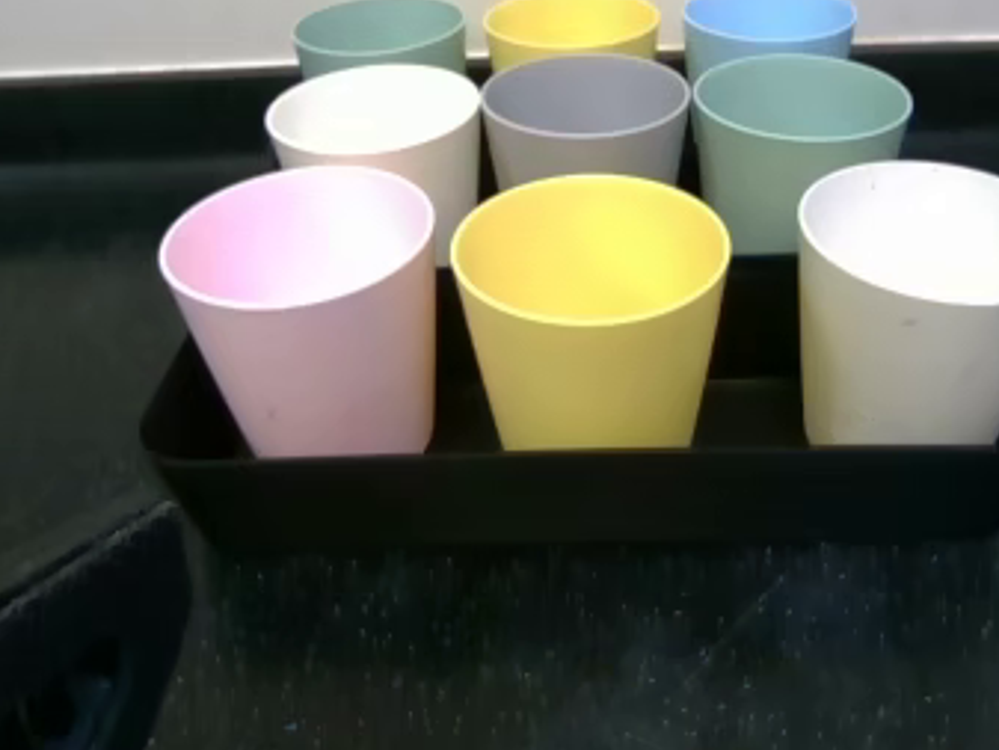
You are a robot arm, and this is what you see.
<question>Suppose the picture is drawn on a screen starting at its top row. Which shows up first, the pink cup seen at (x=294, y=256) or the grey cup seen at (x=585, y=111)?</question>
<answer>the grey cup</answer>
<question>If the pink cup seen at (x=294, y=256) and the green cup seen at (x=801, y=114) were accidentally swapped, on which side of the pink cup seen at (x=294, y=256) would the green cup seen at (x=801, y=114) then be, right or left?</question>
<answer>left</answer>
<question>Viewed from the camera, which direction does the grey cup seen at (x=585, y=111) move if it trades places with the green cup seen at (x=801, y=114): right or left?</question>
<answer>right</answer>
